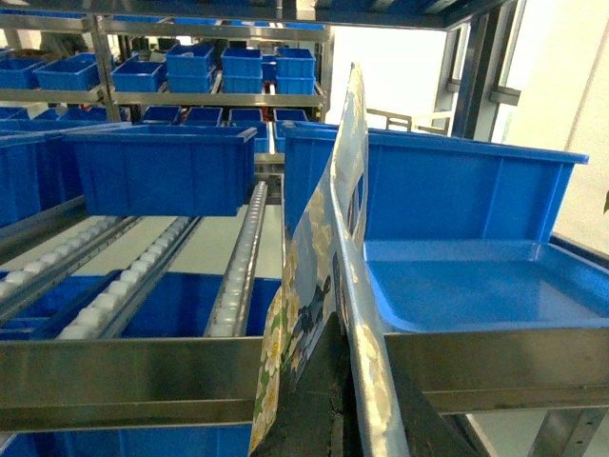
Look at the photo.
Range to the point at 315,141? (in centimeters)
The distance from the camera to the point at 315,141 is 52.1 cm.

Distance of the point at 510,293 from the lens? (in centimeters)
The point at 510,293 is at a depth of 48.4 cm.

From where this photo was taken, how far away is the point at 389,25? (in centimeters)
The point at 389,25 appears at a camera distance of 101.0 cm.

